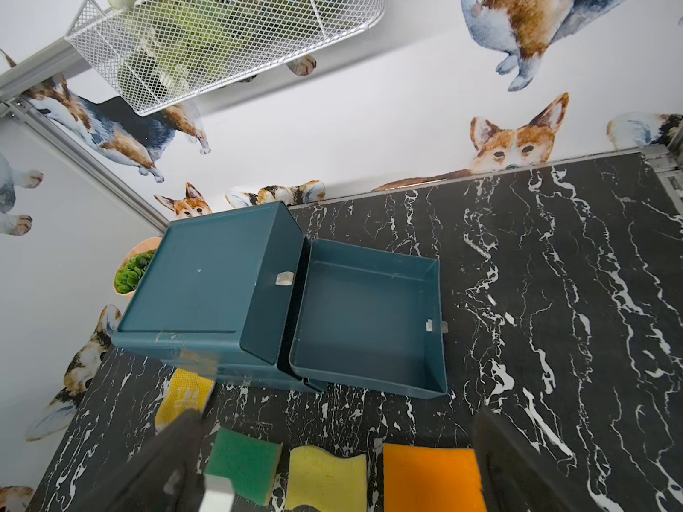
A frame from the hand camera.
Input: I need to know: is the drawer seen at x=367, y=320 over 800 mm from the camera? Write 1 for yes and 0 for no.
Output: 0
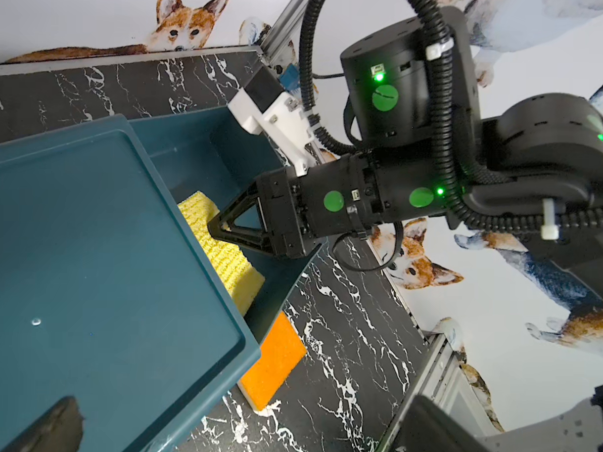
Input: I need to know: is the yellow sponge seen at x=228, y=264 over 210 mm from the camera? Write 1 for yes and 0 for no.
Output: 1
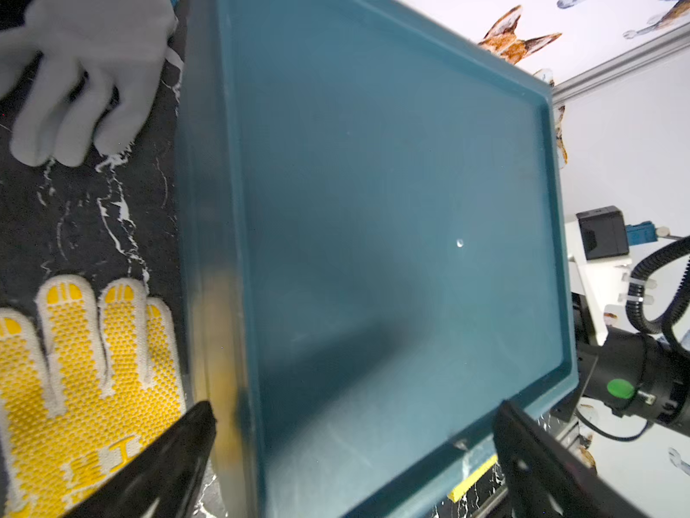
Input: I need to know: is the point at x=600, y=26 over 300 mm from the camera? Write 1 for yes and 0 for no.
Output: 1
